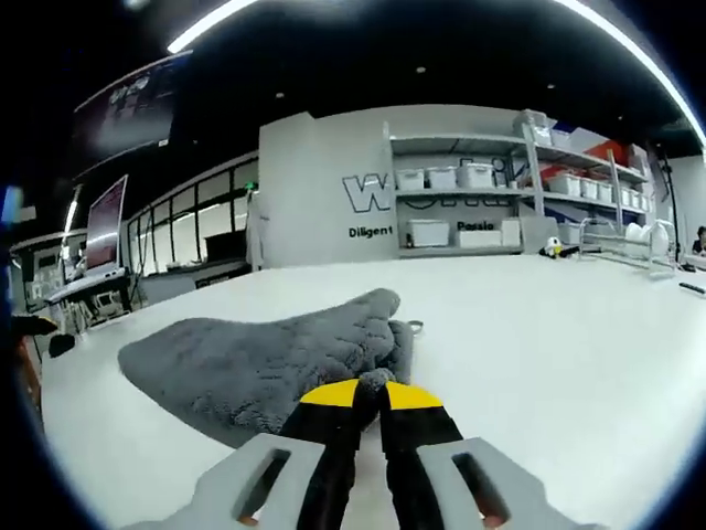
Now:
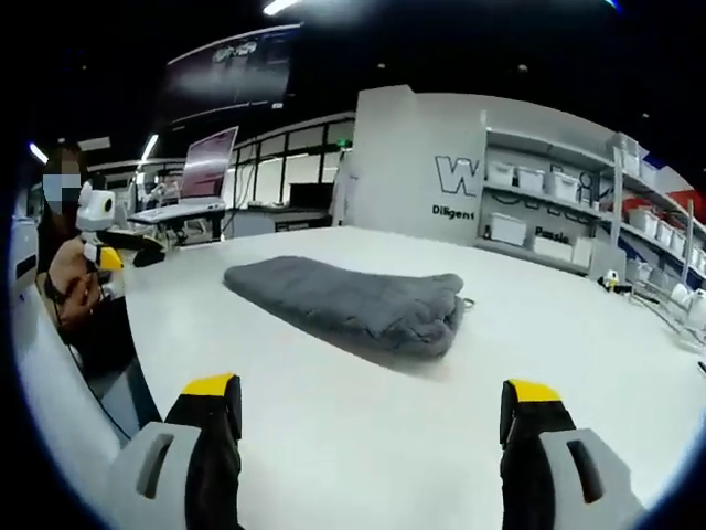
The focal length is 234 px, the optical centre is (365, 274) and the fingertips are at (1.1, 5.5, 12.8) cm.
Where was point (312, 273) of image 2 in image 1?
[207, 337]
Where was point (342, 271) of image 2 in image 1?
[242, 326]
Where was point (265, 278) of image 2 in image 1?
[156, 355]
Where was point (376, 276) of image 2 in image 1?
[289, 320]
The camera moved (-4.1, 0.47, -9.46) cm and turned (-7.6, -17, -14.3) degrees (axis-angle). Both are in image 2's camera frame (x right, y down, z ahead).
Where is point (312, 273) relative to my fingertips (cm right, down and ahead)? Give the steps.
Same point in image 1: (207, 337)
Lens distortion: too large to triangulate
Depth by eye ≈ 36.7 cm
Right of the camera ≈ -8.5 cm
Down from the camera ≈ -0.2 cm
From the fingertips = (right, down, depth) - fingertips = (-8.5, -0.2, 36.7) - (1.1, 5.5, 12.8) = (-9.6, -5.7, 23.9) cm
If I closed now, would that point be between the fingertips? no
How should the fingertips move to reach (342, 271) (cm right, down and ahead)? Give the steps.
Same point in image 1: (242, 326)
Lens distortion: too large to triangulate
Depth by eye ≈ 38.0 cm
Right of the camera = (x - centre x) · depth / focal length = (342 - 365) · 38.0 / 234 = -3.7 cm
Down from the camera = (y - centre y) · depth / focal length = (271 - 274) · 38.0 / 234 = -0.5 cm
From the fingertips = (right, down, depth) - fingertips = (-3.7, -0.5, 38.0) - (1.1, 5.5, 12.8) = (-4.8, -6.0, 25.2) cm
If I closed now, would that point be between the fingertips? no
